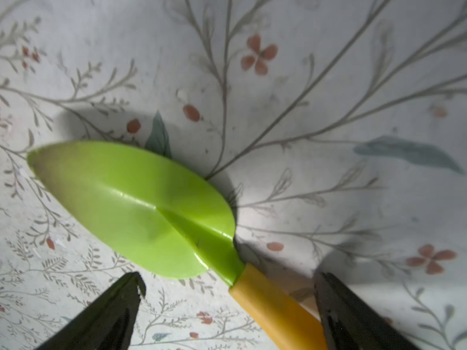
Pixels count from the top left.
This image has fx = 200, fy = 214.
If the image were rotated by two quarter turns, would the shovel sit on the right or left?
Right
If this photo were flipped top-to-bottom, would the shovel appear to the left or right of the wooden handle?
Left
